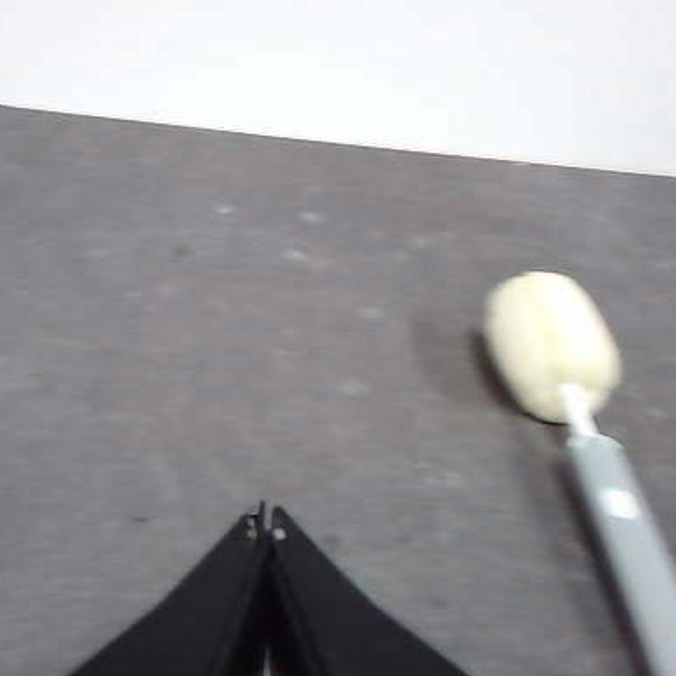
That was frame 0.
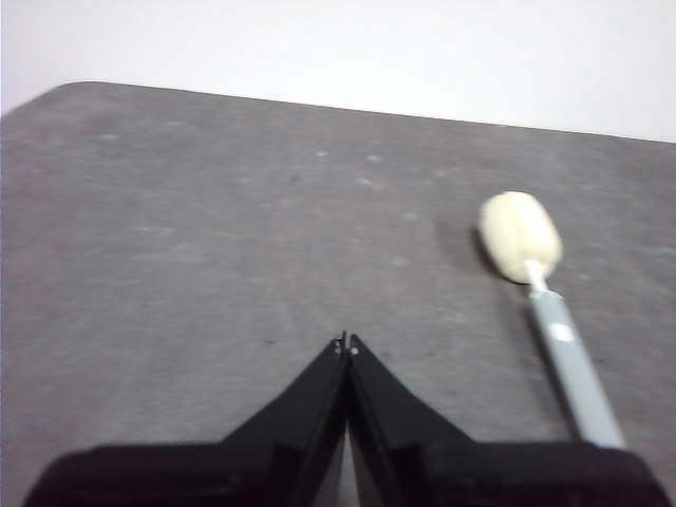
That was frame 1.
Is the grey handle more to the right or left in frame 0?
Right
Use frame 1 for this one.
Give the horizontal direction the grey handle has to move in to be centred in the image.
Left
